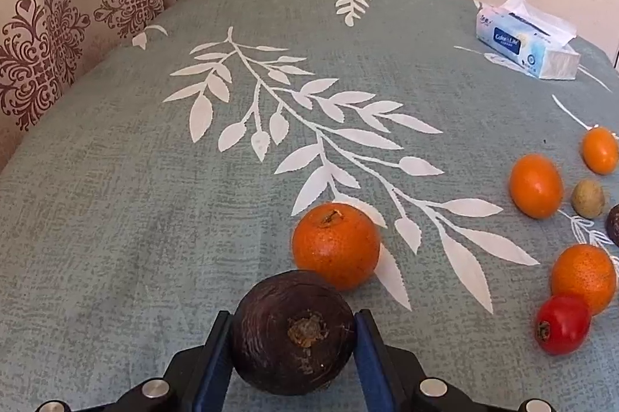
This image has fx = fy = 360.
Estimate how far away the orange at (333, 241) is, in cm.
15.2
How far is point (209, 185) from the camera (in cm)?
20.3
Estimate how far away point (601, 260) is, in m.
0.128
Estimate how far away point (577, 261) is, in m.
0.135
